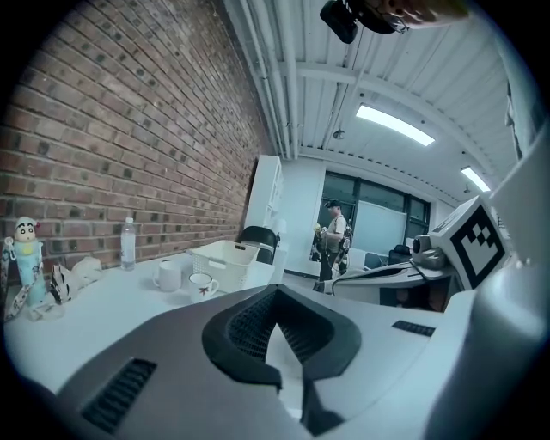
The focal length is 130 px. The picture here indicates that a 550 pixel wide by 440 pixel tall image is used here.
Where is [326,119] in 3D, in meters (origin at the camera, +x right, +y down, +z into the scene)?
(0.873, -1.756, 1.766)

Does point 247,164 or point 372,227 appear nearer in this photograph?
point 247,164

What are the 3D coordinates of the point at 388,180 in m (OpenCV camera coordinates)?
(2.778, -1.040, 2.470)

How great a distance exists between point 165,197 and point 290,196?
2.429 metres

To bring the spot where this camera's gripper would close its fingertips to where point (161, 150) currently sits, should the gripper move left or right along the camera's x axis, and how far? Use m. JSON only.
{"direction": "left", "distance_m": 0.560}

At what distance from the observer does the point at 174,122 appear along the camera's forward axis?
1.556ft

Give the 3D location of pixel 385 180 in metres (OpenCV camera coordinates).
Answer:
(2.742, -1.037, 2.555)

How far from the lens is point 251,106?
1.134m

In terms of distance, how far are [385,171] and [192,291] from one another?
3.844 meters

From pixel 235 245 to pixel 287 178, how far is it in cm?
233.5

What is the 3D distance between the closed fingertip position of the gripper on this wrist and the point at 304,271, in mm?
2890

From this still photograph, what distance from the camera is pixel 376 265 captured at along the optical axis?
7.491 ft

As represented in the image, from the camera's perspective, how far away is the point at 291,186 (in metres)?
2.768

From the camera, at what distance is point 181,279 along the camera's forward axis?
47.1cm

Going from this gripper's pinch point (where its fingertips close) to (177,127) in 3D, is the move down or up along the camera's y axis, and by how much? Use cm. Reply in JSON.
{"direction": "up", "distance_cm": 56.1}

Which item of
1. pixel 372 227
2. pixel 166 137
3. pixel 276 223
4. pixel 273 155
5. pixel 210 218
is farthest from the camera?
pixel 372 227

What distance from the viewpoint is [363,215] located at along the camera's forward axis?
9.388 ft

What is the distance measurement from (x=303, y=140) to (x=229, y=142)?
2129mm

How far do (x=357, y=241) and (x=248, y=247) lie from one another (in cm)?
303.6

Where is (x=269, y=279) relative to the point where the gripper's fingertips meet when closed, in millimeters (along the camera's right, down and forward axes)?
(-36, 272, 595)

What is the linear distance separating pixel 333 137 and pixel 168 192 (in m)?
2.796

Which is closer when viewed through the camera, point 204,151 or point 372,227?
point 204,151

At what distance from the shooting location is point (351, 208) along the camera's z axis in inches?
115.77

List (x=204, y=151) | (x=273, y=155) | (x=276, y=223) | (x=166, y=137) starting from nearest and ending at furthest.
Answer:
(x=166, y=137)
(x=204, y=151)
(x=276, y=223)
(x=273, y=155)

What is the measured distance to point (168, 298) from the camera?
0.330 metres

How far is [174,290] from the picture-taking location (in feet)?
1.236
